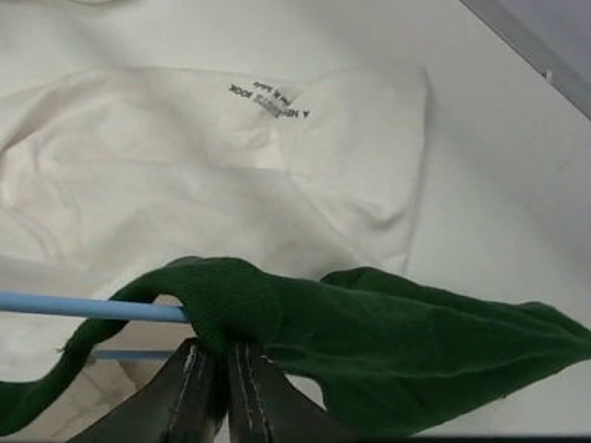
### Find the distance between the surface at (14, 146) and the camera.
0.453 m

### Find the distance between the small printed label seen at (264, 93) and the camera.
0.467 m

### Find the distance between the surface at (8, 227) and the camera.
0.435 m

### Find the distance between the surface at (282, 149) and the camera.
0.463 m

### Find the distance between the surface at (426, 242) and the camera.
0.461 m

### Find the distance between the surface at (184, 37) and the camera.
0.496 m

